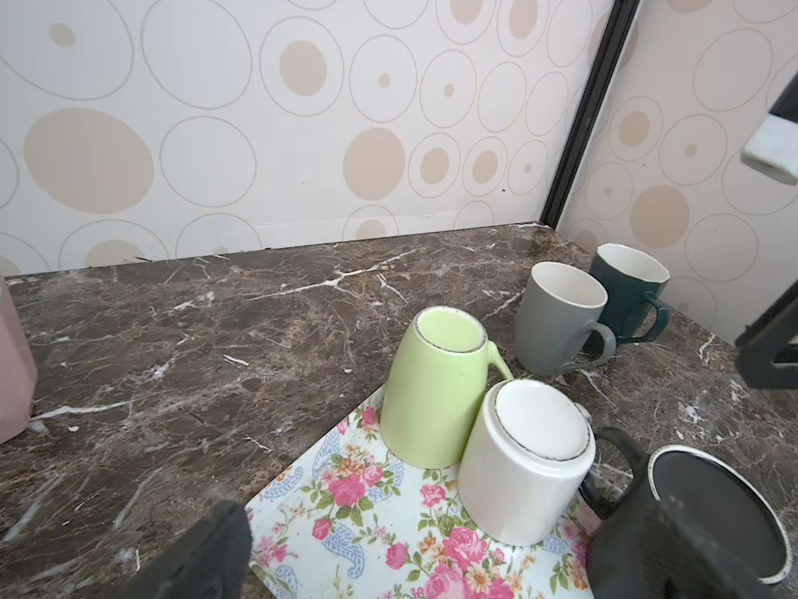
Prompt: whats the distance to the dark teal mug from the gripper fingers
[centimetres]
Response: about 41.6 centimetres

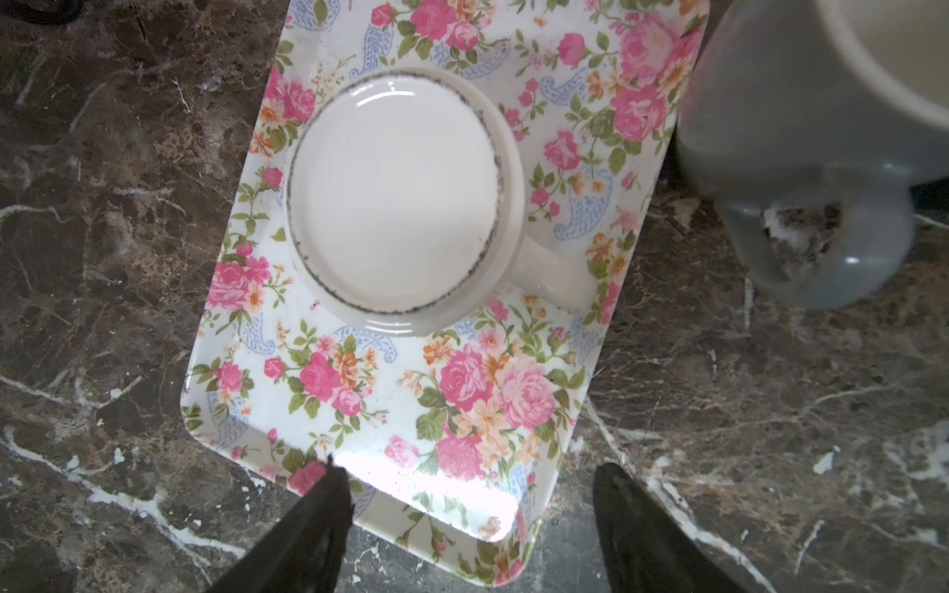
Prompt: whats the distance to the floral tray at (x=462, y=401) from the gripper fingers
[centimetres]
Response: about 8.7 centimetres

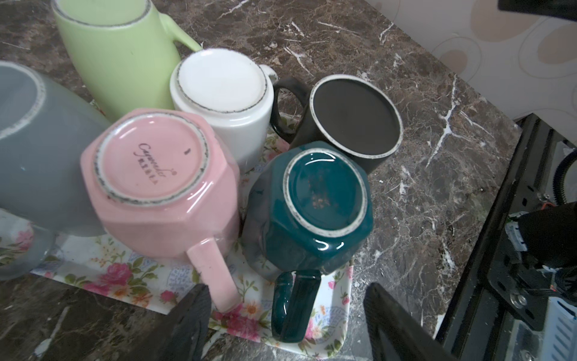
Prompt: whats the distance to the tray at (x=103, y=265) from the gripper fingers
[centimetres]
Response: about 16.5 centimetres

